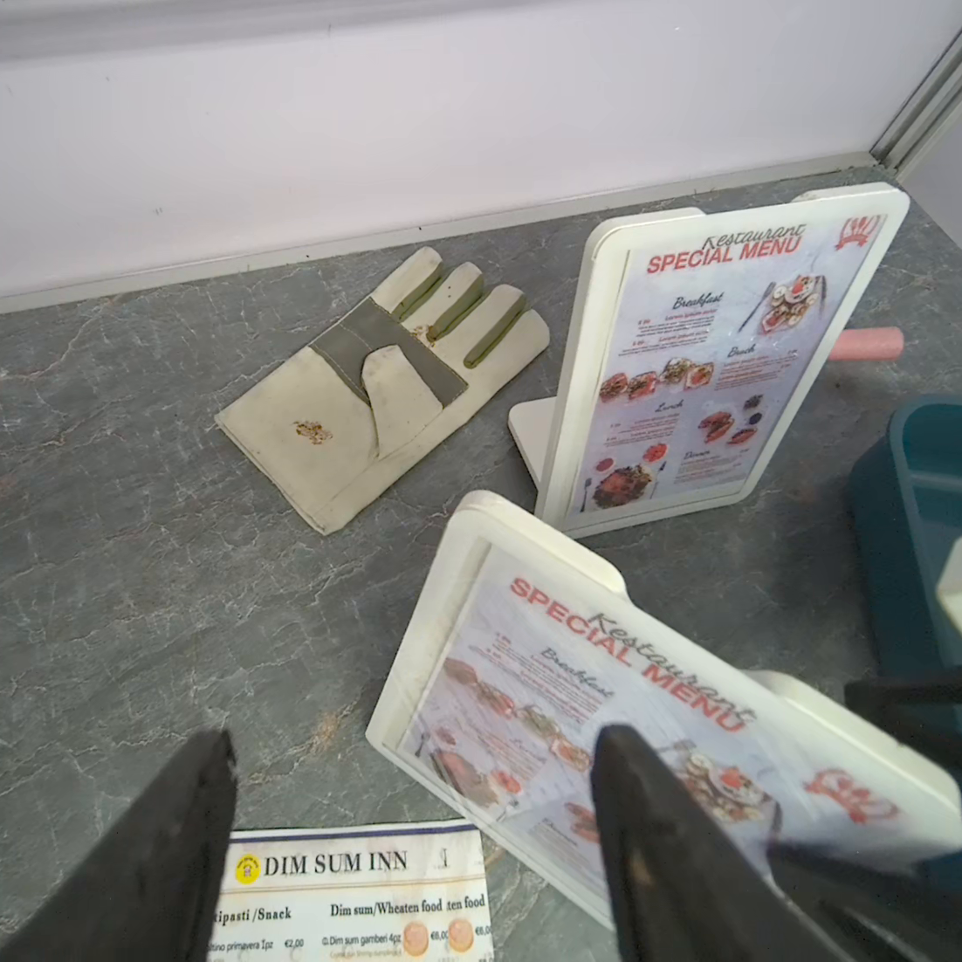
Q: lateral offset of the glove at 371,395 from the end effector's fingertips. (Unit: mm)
23 to the left
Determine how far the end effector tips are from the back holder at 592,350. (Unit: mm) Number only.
252
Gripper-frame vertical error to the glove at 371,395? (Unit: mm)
98 down
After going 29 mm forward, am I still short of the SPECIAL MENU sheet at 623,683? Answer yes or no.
yes
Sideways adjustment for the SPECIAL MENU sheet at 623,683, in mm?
66 to the right
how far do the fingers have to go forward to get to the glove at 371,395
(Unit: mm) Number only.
364
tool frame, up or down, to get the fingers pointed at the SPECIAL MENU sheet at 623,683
down
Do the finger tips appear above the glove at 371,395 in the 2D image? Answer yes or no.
no
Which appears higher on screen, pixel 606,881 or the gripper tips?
the gripper tips
